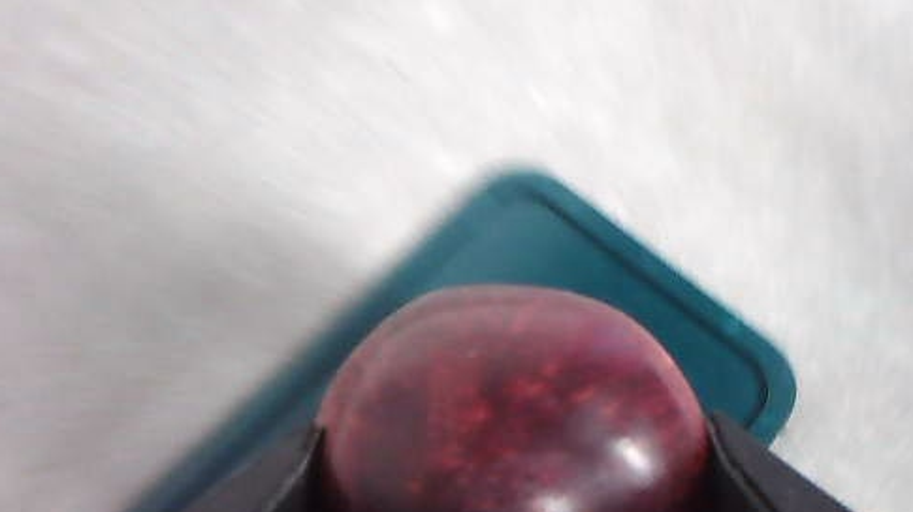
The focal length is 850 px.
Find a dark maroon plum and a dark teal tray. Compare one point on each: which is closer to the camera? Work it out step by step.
Dark maroon plum: pixel (516, 439), depth: about 9.6 cm
Dark teal tray: pixel (526, 228), depth: about 38.9 cm
Depths: 9.6 < 38.9
Closer: dark maroon plum
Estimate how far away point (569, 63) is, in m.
0.44
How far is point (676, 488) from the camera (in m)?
0.10
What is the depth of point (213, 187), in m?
0.39
